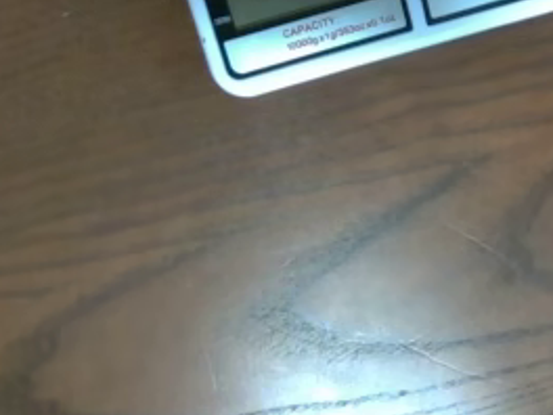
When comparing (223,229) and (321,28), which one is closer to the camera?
(321,28)

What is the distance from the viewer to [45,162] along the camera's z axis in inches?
10.55

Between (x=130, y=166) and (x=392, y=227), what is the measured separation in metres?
0.104

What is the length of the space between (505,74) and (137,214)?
0.499ft

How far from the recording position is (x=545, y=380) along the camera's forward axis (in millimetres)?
270

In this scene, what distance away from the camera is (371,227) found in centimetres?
26.6

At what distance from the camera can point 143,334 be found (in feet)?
0.900

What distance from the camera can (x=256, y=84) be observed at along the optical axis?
24.7 cm

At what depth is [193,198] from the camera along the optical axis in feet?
0.877

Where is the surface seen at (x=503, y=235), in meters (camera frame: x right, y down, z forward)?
(0.090, 0.011, 0.264)

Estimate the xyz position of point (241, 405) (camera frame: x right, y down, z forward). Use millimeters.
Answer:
(-14, 81, 276)

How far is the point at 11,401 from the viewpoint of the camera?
0.918 feet

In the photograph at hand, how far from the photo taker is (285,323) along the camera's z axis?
271mm

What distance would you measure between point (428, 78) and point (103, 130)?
12.5 cm

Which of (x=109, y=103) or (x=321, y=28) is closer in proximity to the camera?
(x=321, y=28)

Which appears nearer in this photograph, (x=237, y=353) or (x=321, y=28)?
(x=321, y=28)

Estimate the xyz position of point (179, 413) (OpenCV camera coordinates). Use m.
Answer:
(-0.039, 0.084, 0.278)

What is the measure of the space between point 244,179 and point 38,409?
0.125 m

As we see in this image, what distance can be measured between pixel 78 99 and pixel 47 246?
0.058 meters

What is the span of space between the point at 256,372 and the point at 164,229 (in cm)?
6.8

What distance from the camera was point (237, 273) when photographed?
27.0 centimetres
